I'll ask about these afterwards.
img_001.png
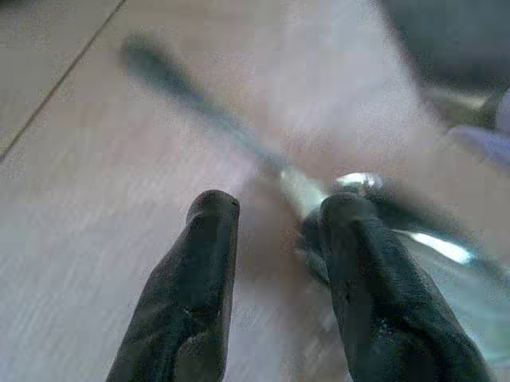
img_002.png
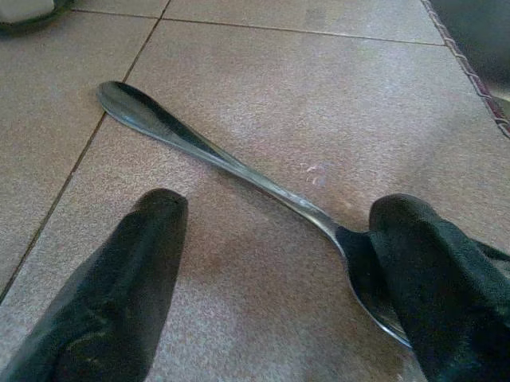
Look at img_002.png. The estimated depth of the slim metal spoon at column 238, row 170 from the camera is 5 inches.
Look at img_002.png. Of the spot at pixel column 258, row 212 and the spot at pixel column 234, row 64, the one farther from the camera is the spot at pixel column 234, row 64.
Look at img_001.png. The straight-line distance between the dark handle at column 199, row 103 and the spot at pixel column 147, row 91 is 1 inch.
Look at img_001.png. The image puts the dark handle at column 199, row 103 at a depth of 6 inches.
